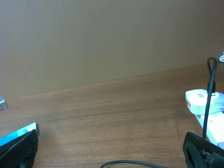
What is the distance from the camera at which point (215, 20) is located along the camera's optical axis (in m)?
0.511

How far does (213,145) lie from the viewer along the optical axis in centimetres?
7.3

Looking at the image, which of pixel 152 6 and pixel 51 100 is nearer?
pixel 152 6

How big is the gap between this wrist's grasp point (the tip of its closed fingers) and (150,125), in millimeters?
284

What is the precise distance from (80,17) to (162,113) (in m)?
0.425

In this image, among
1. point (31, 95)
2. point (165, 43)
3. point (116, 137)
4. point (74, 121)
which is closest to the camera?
point (116, 137)

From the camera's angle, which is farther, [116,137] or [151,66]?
[151,66]

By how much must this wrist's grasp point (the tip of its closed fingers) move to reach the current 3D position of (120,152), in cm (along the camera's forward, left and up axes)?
(21.5, -1.8, -10.6)

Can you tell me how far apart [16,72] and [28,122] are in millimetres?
284

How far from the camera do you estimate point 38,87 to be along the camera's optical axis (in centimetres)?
68.7

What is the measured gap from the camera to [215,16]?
50.6 centimetres

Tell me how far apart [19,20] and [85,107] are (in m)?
0.414

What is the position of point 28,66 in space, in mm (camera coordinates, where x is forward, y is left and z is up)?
(642, 359, 75)

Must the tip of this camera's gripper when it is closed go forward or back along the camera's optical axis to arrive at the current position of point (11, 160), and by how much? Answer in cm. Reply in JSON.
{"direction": "back", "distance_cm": 2.4}

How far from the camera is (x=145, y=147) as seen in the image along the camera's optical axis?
307 millimetres

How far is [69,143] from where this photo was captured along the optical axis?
0.368 m

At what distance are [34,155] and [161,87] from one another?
0.464 m

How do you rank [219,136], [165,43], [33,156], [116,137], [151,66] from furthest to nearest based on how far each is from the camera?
[151,66] > [165,43] > [116,137] > [219,136] > [33,156]

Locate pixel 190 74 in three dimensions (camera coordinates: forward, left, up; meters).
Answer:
(0.533, -0.277, 0.032)

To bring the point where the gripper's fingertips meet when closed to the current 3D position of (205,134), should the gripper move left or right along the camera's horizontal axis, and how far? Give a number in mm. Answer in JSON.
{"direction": "right", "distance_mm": 180}

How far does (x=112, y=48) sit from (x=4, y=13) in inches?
16.58

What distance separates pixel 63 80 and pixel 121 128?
39.1cm

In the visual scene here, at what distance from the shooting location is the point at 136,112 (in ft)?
1.359

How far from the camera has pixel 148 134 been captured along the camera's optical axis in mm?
335

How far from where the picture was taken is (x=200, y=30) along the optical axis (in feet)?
1.737

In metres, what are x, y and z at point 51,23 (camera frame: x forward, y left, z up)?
(0.556, 0.224, 0.223)

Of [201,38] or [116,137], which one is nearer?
[116,137]
